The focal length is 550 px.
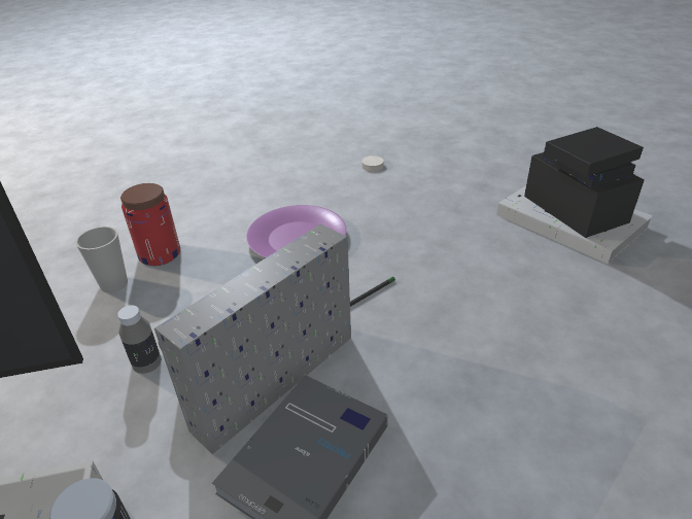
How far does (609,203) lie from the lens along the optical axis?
3.295ft

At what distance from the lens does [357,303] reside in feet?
3.123

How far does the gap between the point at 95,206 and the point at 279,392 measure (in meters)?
0.739

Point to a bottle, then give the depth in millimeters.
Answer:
(138, 340), 797 millimeters

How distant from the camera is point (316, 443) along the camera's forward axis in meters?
0.701

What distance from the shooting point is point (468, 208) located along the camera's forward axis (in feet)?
3.886

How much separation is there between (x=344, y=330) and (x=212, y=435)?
0.846 feet

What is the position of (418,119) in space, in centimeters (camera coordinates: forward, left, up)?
(156.9, -20.7, 39.9)

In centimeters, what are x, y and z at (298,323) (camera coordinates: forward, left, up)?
(75.4, 6.7, -8.9)

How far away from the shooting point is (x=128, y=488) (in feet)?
2.245

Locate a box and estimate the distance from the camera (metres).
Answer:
(258, 335), 0.697 metres

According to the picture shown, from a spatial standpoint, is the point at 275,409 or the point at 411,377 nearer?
the point at 275,409

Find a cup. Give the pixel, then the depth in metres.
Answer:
[103,257], 0.941 metres

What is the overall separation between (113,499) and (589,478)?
55.0cm

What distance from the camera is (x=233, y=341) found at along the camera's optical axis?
66.3cm

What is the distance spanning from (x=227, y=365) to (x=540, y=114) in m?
1.256

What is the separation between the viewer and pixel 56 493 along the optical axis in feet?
2.014

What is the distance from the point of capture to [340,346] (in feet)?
2.847
